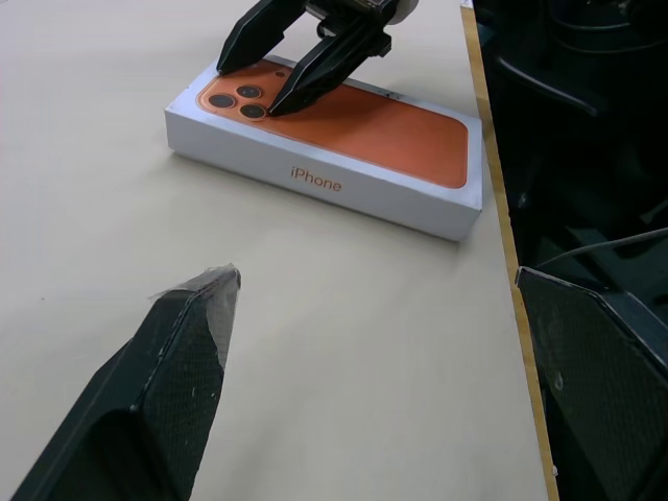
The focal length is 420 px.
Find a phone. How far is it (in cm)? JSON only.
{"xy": [365, 125], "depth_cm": 23.9}
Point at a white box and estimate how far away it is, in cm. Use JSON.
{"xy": [233, 145], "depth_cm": 21.5}
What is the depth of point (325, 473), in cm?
14.1
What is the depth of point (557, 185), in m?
0.916
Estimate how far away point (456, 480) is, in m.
0.153
